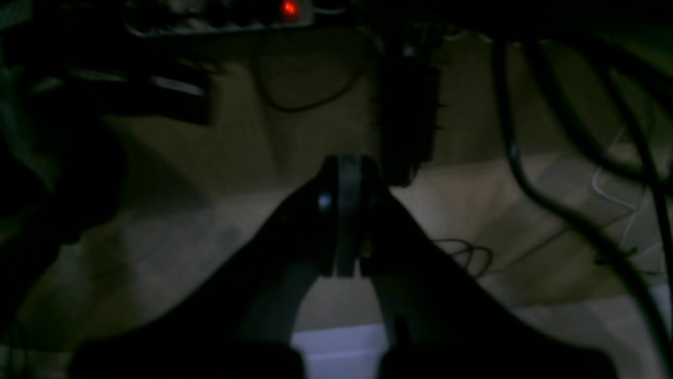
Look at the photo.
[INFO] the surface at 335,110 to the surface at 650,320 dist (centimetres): 144.5
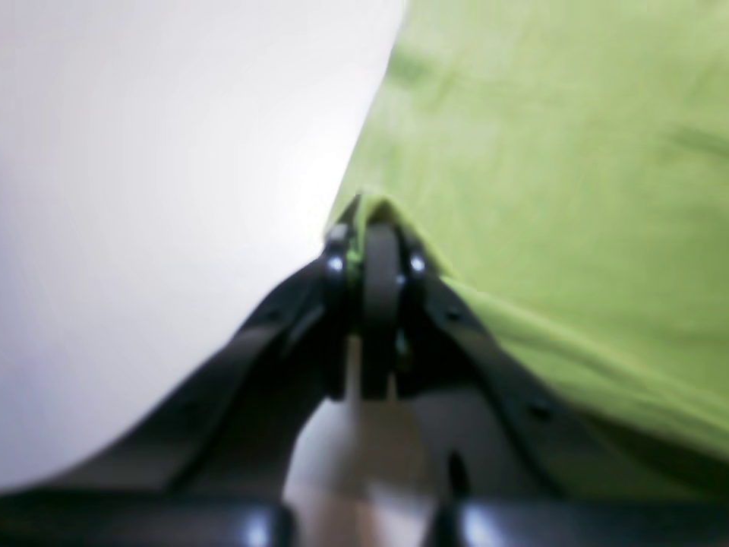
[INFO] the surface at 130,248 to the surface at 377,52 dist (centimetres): 17.3
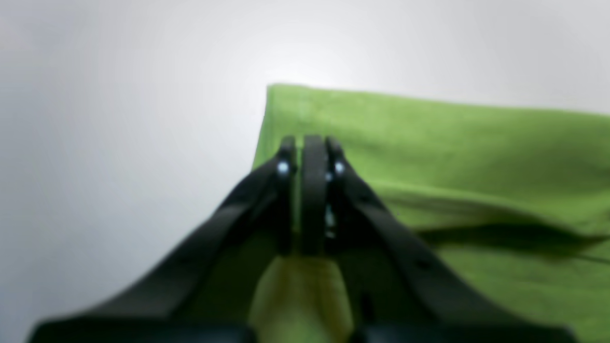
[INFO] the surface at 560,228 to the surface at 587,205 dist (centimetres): 2.6
